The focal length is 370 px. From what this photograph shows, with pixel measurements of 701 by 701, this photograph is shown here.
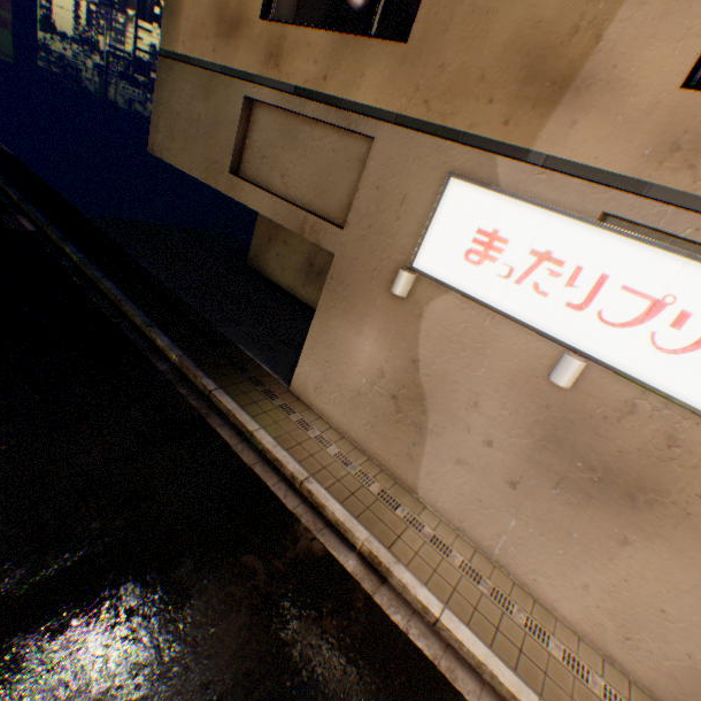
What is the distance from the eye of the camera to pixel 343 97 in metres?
6.59

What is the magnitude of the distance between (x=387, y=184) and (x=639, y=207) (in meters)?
3.57

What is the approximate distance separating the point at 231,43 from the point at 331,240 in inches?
203

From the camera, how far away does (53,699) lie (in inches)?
130

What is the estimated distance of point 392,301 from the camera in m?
6.63

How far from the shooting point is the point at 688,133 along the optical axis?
13.6 ft

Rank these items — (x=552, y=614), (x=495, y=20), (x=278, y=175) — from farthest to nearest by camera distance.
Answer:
(x=278, y=175)
(x=552, y=614)
(x=495, y=20)

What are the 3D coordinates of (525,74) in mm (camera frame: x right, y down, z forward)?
(2336, -3697, 4943)

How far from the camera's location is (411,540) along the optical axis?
6.02m

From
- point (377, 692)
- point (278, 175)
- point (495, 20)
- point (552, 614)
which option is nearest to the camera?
point (377, 692)

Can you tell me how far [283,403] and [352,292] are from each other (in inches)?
112

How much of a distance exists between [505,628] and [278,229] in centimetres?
1327

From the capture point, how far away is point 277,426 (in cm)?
725

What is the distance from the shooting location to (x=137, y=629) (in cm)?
395

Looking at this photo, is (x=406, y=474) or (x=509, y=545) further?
(x=406, y=474)

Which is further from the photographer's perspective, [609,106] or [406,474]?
[406,474]

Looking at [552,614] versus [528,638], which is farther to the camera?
[552,614]

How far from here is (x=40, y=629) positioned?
3666 millimetres

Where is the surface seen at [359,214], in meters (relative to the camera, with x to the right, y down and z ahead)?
(0.15, -2.51, 6.76)

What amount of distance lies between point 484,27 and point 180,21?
7.89 meters

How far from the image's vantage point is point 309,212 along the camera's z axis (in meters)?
7.69

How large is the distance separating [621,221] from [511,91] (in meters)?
2.29

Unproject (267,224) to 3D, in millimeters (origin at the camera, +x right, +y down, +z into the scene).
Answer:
(-3307, -4964, 14404)
